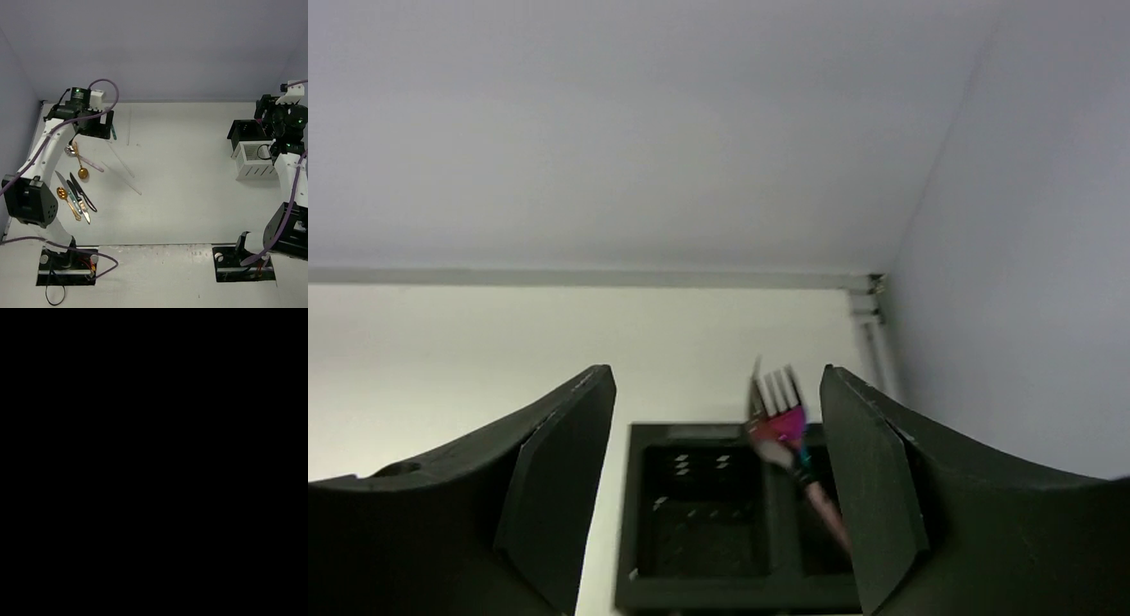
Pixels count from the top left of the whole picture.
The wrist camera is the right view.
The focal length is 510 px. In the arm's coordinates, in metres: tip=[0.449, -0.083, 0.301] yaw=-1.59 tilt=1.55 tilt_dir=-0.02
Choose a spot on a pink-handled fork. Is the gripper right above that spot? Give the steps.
Pink-handled fork: pixel (777, 416)
Spot straight below the gripper: (701, 580)
Error right in the picture ≈ 0.042 m
Error up in the picture ≈ 0.064 m
Picture right, in the arm's axes = (cos(yaw), sin(yaw)) = (cos(-1.59), sin(-1.59)) = (-0.019, -1.000)
Picture up, in the arm's axes = (-sin(yaw), cos(yaw)) = (1.000, -0.019)
Move = error right · picture right + error up · picture up = 0.042 · (-0.019, -1.000) + 0.064 · (1.000, -0.019) = (0.063, -0.043) m
Target = tip + move = (0.449, -0.083) + (0.063, -0.043) = (0.512, -0.126) m
Distance to move = √(0.063² + (-0.043)²) = 0.076 m
Lined up (within 0.02 m)? 0.076 ≥ 0.02, so no
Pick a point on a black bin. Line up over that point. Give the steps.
Black bin: pixel (694, 514)
Spot straight below the gripper: (701, 580)
Error right in the picture ≈ -0.006 m
Error up in the picture ≈ 0.046 m
Picture right, in the arm's axes = (cos(yaw), sin(yaw)) = (cos(-1.59), sin(-1.59)) = (-0.019, -1.000)
Picture up, in the arm's axes = (-sin(yaw), cos(yaw)) = (1.000, -0.019)
Move = error right · picture right + error up · picture up = -0.006 · (-0.019, -1.000) + 0.046 · (1.000, -0.019) = (0.046, 0.005) m
Target = tip + move = (0.449, -0.083) + (0.046, 0.005) = (0.495, -0.078) m
Distance to move = √(0.046² + 0.005²) = 0.046 m
Lined up before moving (within 0.02 m)? 0.046 ≥ 0.02, so no
